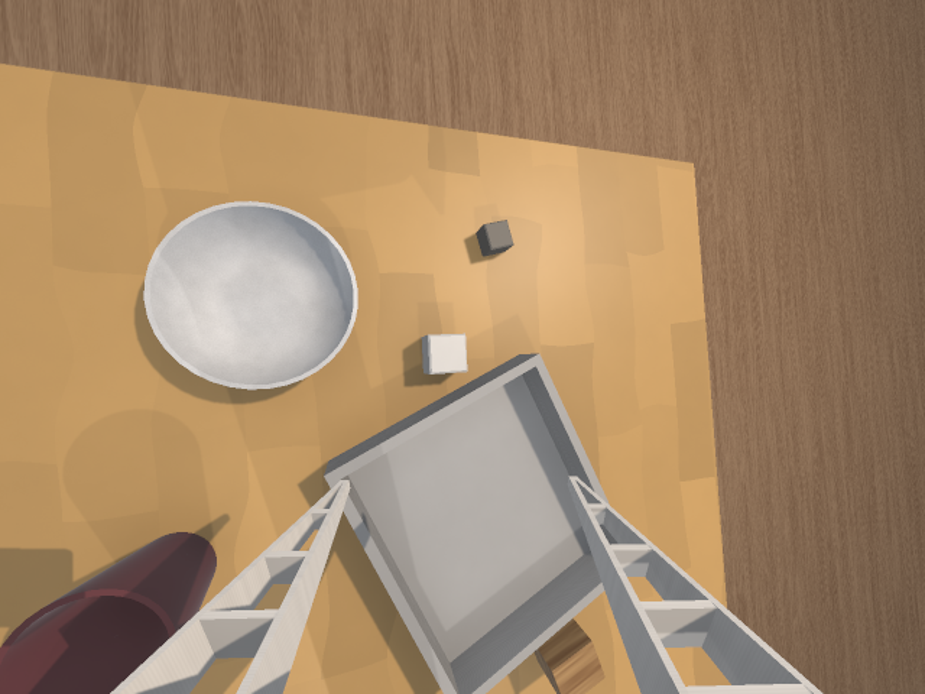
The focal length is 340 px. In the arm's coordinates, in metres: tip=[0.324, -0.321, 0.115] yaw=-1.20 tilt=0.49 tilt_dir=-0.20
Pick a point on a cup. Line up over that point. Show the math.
Cup: at (110, 625)
Going straight down, the gripper lands at: (415, 429)
Offset right in the image ≈ -0.180 m
Offset up in the image ≈ -0.103 m
Image right, in the arm's axes = (cos(yaw), sin(yaw)) = (cos(-1.20), sin(-1.20)) = (0.362, -0.932)
Image up, in the arm's axes = (-sin(yaw), cos(yaw)) = (0.932, 0.362)
Move = offset right * image right + offset up * image up = -0.180 * (0.362, -0.932) + (-0.103) * (0.932, 0.362) = (-0.161, 0.130) m
Goal = tip + move = (0.324, -0.321) + (-0.161, 0.130) = (0.163, -0.191) m
Distance to move = sqrt((-0.161)^2 + 0.130^2) = 0.207 m
Lined up already (within 0.02 m)? 0.207 >= 0.02, so no
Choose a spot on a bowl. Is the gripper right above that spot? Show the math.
Bowl: at (250, 295)
Going straight down, the gripper lands at: (415, 429)
Offset right in the image ≈ -0.114 m
Offset up in the image ≈ 0.100 m
Image right, in the arm's axes = (cos(yaw), sin(yaw)) = (cos(-1.20), sin(-1.20)) = (0.362, -0.932)
Image up, in the arm's axes = (-sin(yaw), cos(yaw)) = (0.932, 0.362)
Move = offset right * image right + offset up * image up = -0.114 * (0.362, -0.932) + 0.100 * (0.932, 0.362) = (0.052, 0.142) m
Goal = tip + move = (0.324, -0.321) + (0.052, 0.142) = (0.376, -0.179) m
Distance to move = sqrt(0.052^2 + 0.142^2) = 0.151 m
Lined up (within 0.02 m)? 0.151 >= 0.02, so no
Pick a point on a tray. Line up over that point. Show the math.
Tray: at (477, 522)
Going straight down, the gripper lands at: (415, 429)
Offset right in the image ≈ 0.057 m
Offset up in the image ≈ -0.090 m
Image right, in the arm's axes = (cos(yaw), sin(yaw)) = (cos(-1.20), sin(-1.20)) = (0.362, -0.932)
Image up, in the arm's axes = (-sin(yaw), cos(yaw)) = (0.932, 0.362)
Move = offset right * image right + offset up * image up = 0.057 * (0.362, -0.932) + (-0.090) * (0.932, 0.362) = (-0.063, -0.086) m
Goal = tip + move = (0.324, -0.321) + (-0.063, -0.086) = (0.261, -0.407) m
Distance to move = sqrt((-0.063)^2 + (-0.086)^2) = 0.107 m
Lined up already (within 0.02 m)? 0.107 >= 0.02, so no
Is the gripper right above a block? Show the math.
Block: at (570, 661)
Going straight down, the gripper lands at: (415, 429)
Offset right in the image ≈ 0.118 m
Offset up in the image ≈ -0.188 m
Image right, in the arm's axes = (cos(yaw), sin(yaw)) = (cos(-1.20), sin(-1.20)) = (0.362, -0.932)
Image up, in the arm's axes = (-sin(yaw), cos(yaw)) = (0.932, 0.362)
Move = offset right * image right + offset up * image up = 0.118 * (0.362, -0.932) + (-0.188) * (0.932, 0.362) = (-0.133, -0.178) m
Goal = tip + move = (0.324, -0.321) + (-0.133, -0.178) = (0.191, -0.499) m
Distance to move = sqrt((-0.133)^2 + (-0.178)^2) = 0.222 m
Lined up (within 0.02 m)? 0.222 >= 0.02, so no
